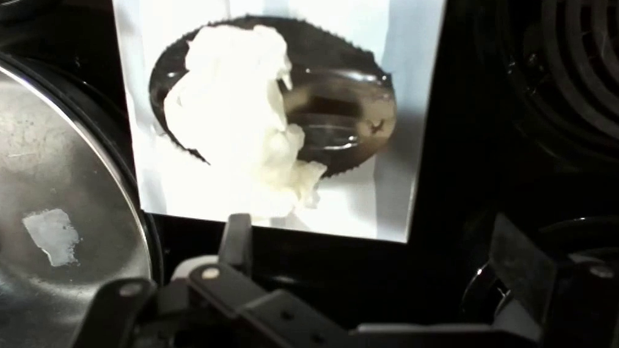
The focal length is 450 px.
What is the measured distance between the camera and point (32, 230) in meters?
0.269

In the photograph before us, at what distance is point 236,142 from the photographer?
6.23 inches

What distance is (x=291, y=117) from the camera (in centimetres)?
16.5

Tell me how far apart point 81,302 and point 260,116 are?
271mm

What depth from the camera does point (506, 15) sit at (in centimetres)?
26.9

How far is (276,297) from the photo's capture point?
0.317ft

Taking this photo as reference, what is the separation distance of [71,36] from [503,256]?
31.5 cm

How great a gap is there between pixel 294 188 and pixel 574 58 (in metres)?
0.196

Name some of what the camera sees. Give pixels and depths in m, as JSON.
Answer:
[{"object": "tissue box", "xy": [369, 201], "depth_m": 0.182}, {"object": "lidded pan", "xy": [21, 155], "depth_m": 0.340}, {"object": "tabletop", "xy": [467, 101], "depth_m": 0.293}]

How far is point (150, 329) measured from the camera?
0.326ft

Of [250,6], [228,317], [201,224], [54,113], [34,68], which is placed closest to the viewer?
[228,317]

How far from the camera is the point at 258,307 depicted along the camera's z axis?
9.3 cm

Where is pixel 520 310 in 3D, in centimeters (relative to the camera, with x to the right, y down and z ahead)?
(14.9, 9.7, 32.1)

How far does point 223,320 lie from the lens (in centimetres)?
10.0

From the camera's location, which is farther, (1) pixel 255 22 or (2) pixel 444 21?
(2) pixel 444 21

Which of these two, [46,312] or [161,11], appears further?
[46,312]

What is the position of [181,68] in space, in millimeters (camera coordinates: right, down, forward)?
(-47, -39, 164)

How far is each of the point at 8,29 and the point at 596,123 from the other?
15.92 inches
